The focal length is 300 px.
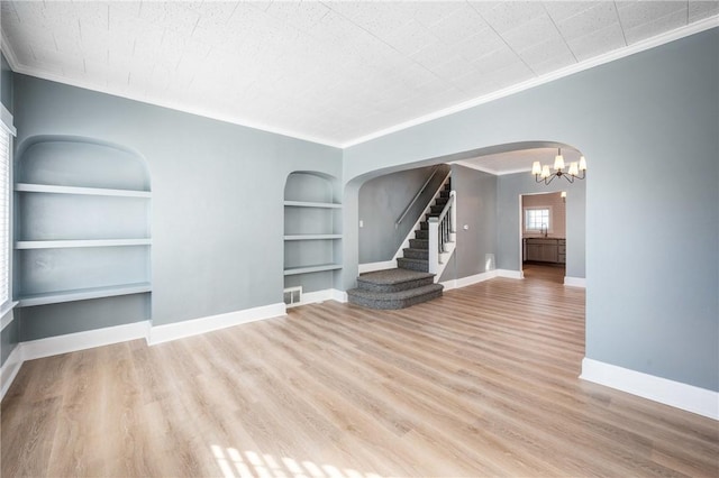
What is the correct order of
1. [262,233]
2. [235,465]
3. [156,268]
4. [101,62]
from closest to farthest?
[235,465] → [101,62] → [156,268] → [262,233]

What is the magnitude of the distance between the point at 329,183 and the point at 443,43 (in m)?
3.54

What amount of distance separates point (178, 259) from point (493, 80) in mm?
4181

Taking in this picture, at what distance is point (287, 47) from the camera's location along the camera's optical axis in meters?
2.50

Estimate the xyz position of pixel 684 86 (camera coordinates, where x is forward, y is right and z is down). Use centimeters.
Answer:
(226, 247, -115)

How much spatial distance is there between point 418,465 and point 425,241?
18.7 feet

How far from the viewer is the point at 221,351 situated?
3.36m

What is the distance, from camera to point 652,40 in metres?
2.36

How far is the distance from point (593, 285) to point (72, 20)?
187 inches

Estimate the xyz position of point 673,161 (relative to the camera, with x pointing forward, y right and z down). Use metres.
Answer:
(2.31, 2.44, -0.61)

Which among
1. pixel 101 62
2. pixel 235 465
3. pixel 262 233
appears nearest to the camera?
pixel 235 465

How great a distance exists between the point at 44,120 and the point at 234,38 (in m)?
2.29

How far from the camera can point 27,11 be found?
2105 millimetres

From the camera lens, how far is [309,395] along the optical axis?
8.14 feet

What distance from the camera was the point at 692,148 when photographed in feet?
7.32

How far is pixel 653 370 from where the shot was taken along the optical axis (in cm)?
241

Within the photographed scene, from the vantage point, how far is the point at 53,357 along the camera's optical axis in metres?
3.17

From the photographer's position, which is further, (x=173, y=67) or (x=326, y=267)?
(x=326, y=267)

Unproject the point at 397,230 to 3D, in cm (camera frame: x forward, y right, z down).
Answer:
(716, 90, -20)

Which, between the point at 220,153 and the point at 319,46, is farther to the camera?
the point at 220,153

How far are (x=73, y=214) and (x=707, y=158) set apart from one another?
5.91 m

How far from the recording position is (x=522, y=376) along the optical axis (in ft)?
9.11
